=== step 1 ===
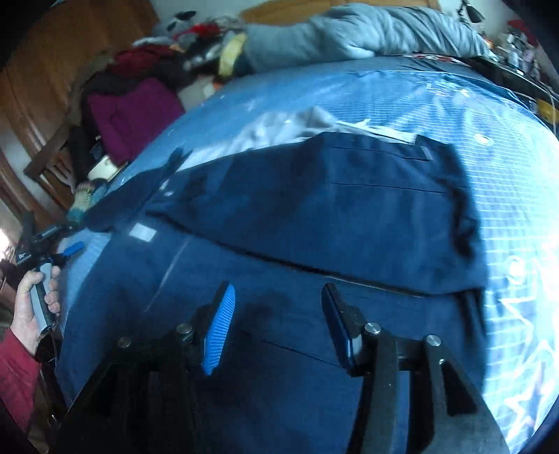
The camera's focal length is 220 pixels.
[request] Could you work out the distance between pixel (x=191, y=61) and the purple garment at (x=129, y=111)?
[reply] In the real scene, pixel (x=191, y=61) and the purple garment at (x=129, y=111) are separated by 59.5 cm, point to point.
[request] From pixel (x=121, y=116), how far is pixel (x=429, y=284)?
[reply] The distance of pixel (x=121, y=116) from pixel (x=429, y=284) is about 131.8 cm.
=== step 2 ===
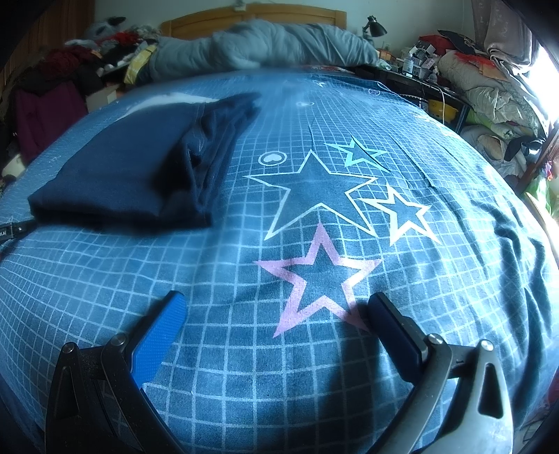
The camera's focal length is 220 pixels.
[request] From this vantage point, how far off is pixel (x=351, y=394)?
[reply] Looking through the camera, pixel (x=351, y=394) is about 7.9 cm away.
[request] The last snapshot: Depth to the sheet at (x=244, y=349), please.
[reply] The camera is separated from the sheet at (x=244, y=349) by 9.8 cm.
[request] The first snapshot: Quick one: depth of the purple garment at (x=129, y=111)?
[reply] The distance between the camera and the purple garment at (x=129, y=111) comes out to 80.4 cm.
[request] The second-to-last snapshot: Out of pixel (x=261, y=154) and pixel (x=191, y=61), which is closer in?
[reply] Of pixel (x=261, y=154) and pixel (x=191, y=61), the shallower in depth is pixel (x=261, y=154).
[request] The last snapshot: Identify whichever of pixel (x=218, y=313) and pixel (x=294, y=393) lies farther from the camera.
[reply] Between pixel (x=294, y=393) and pixel (x=218, y=313), the one that lies farther from the camera is pixel (x=218, y=313).
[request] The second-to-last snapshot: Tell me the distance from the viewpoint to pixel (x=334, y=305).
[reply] The depth at pixel (x=334, y=305) is 9.4 cm.
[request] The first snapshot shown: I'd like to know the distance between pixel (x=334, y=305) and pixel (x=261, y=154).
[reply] As the crow flies, pixel (x=334, y=305) to pixel (x=261, y=154) is 26.9 cm.
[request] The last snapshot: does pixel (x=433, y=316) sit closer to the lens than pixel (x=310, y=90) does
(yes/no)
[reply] Yes.
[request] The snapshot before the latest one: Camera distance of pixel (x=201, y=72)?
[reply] The depth at pixel (x=201, y=72) is 108.5 cm.
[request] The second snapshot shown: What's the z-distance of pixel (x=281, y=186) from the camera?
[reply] From where the picture was taken, pixel (x=281, y=186) is about 18.3 cm away.
